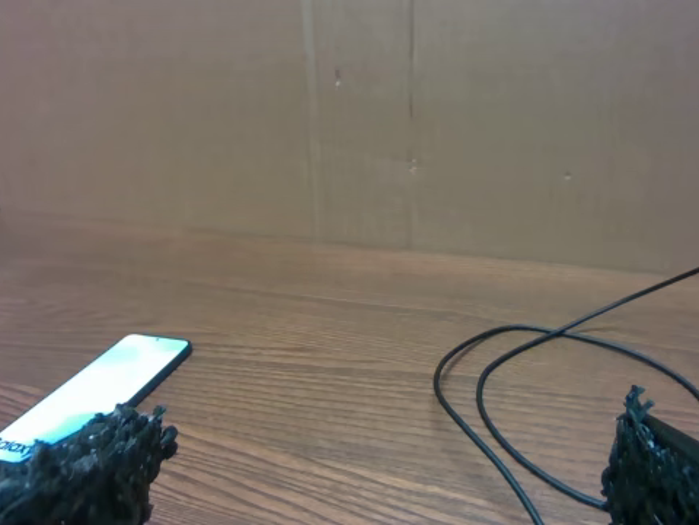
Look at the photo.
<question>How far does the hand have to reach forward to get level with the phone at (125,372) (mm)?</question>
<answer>The approach depth from the fingertips to the phone at (125,372) is about 261 millimeters.</answer>
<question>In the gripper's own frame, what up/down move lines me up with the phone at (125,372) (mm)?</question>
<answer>The up/down move of the end effector in its own frame that lines it up with the phone at (125,372) is 190 millimeters down.</answer>
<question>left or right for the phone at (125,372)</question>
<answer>The phone at (125,372) is positioned to the gripper's left.</answer>
